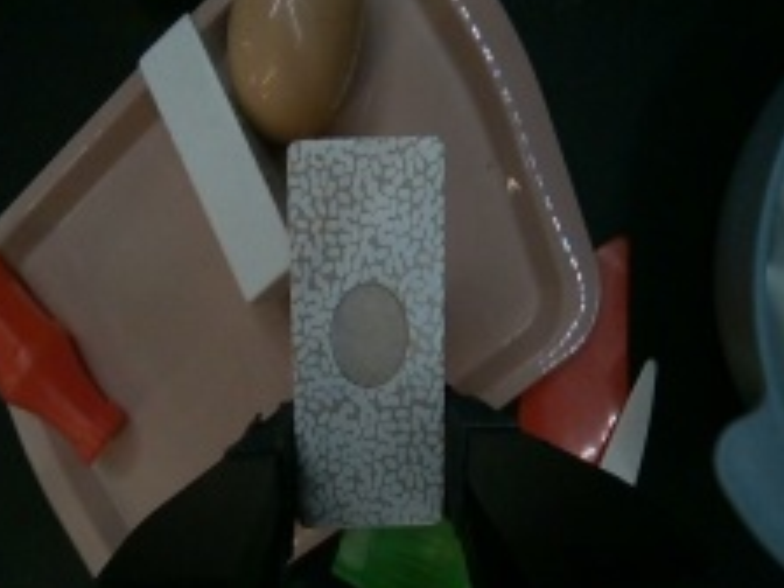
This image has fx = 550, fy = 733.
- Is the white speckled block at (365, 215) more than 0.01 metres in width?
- Yes.
